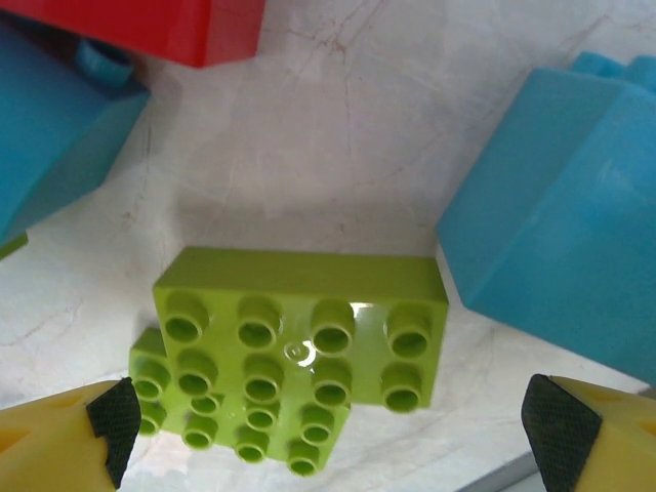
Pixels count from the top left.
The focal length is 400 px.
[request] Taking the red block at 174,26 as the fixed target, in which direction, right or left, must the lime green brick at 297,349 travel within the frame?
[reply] left
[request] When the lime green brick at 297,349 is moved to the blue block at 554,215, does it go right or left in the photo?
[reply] right
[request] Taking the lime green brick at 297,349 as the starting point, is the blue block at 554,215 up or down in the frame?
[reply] up
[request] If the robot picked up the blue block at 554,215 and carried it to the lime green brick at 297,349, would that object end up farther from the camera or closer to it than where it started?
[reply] farther
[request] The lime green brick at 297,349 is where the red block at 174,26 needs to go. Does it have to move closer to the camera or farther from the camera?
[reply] farther
